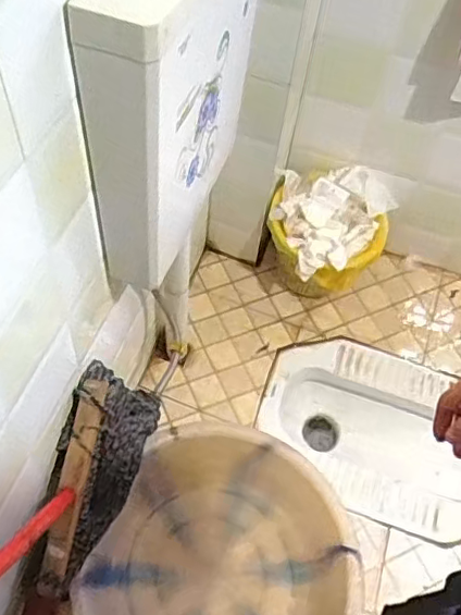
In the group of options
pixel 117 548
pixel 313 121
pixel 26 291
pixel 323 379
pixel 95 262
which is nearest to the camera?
pixel 26 291

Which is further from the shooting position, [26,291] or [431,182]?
[431,182]

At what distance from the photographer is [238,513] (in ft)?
4.09

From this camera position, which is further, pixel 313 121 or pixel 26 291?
pixel 313 121

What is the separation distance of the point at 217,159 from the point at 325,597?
0.86 m

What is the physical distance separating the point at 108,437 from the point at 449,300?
0.97 meters

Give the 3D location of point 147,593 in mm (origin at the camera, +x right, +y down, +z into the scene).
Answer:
(-154, 520, 1145)

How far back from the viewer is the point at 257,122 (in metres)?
1.20

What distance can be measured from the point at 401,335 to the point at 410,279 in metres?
0.16

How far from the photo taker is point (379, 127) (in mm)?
1280

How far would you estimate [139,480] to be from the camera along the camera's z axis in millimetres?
1216

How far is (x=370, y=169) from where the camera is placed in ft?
4.51

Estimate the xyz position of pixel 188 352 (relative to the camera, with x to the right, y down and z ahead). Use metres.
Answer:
(-0.098, 0.103, 1.423)

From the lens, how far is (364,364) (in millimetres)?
1476

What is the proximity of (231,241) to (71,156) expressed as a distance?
852 mm

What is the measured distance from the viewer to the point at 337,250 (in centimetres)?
130.1

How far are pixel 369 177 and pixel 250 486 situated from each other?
2.317 feet

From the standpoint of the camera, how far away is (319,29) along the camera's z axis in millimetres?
1204

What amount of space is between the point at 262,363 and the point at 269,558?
1.367 feet

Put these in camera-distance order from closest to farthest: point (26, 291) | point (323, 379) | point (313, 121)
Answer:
point (26, 291)
point (313, 121)
point (323, 379)

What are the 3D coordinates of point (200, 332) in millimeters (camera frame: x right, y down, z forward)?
(-72, 58, 1448)

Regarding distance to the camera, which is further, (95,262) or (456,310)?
(456,310)

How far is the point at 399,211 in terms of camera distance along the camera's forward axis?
4.746 ft
